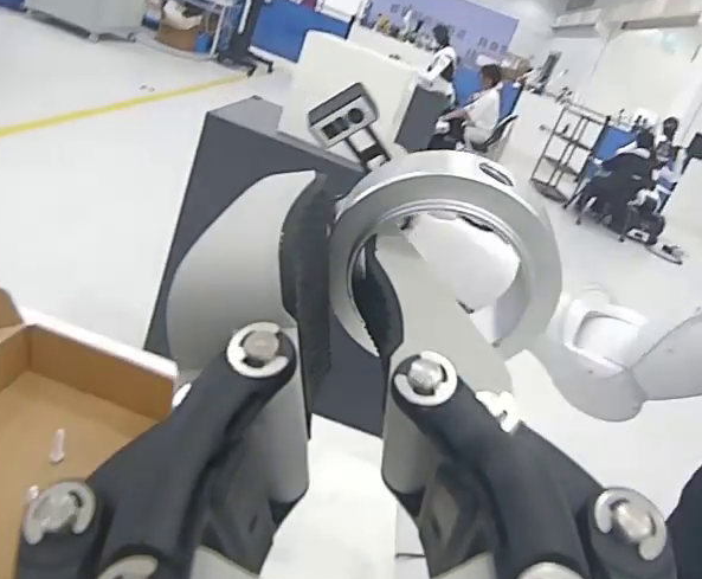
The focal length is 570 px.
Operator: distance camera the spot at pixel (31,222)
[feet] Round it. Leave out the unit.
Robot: 8
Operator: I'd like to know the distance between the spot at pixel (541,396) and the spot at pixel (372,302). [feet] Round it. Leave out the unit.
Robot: 9
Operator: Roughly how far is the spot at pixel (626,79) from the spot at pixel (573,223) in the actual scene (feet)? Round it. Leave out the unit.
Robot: 8
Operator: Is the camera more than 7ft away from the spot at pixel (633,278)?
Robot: yes
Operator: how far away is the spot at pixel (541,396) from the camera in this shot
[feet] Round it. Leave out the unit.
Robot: 9
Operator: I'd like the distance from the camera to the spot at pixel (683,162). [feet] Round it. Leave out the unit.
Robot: 21
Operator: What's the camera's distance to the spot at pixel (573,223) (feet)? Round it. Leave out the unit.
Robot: 18
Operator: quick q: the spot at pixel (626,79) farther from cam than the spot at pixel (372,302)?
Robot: yes
